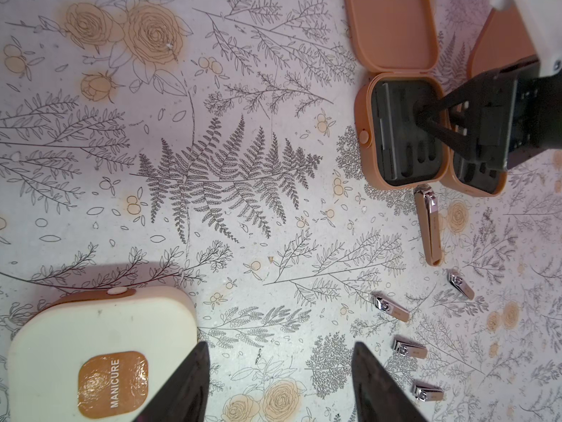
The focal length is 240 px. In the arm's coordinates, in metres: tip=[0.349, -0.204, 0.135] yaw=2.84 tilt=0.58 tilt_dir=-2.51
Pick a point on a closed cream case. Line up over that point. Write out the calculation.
Closed cream case: at (96, 356)
Where the gripper would land: (233, 275)
Error right in the image ≈ -0.091 m
Error up in the image ≈ -0.035 m
Image right, in the arm's axes = (cos(yaw), sin(yaw)) = (cos(2.84), sin(2.84)) = (-0.955, 0.297)
Image up, in the arm's axes = (-sin(yaw), cos(yaw)) = (-0.297, -0.955)
Move = error right × image right + error up × image up = -0.091 × (-0.955, 0.297) + (-0.035) × (-0.297, -0.955) = (0.097, 0.006) m
Target = tip + move = (0.349, -0.204) + (0.097, 0.006) = (0.446, -0.198) m
Distance to move = √(0.097² + 0.006²) = 0.097 m
Lined up before the move (within 0.02 m)? 0.097 ≥ 0.02, so no
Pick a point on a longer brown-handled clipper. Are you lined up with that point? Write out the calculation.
Longer brown-handled clipper: at (431, 230)
Where the gripper would land: (233, 275)
Error right in the image ≈ 0.215 m
Error up in the image ≈ 0.030 m
Image right, in the arm's axes = (cos(yaw), sin(yaw)) = (cos(2.84), sin(2.84)) = (-0.955, 0.297)
Image up, in the arm's axes = (-sin(yaw), cos(yaw)) = (-0.297, -0.955)
Move = error right × image right + error up × image up = 0.215 × (-0.955, 0.297) + 0.030 × (-0.297, -0.955) = (-0.214, 0.035) m
Target = tip + move = (0.349, -0.204) + (-0.214, 0.035) = (0.135, -0.169) m
Distance to move = √((-0.214)² + 0.035²) = 0.217 m
Lined up (within 0.02 m)? 0.217 ≥ 0.02, so no
